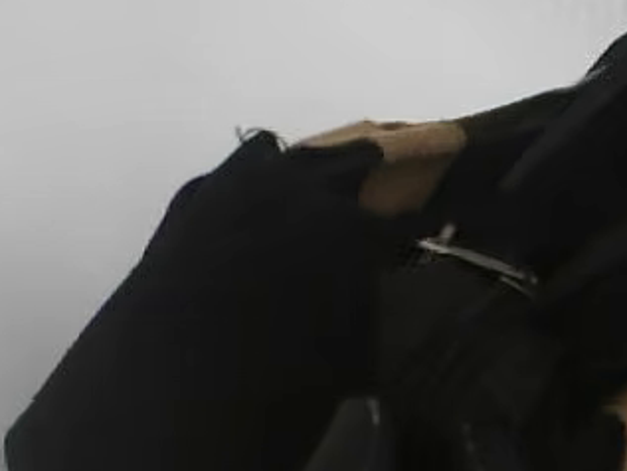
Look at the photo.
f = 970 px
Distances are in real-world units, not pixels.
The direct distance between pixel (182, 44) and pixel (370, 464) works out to 38 cm.
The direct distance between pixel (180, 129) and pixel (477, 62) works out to 18 cm.
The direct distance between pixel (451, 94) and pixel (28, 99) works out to 21 cm.
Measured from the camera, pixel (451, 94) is 49 cm away.
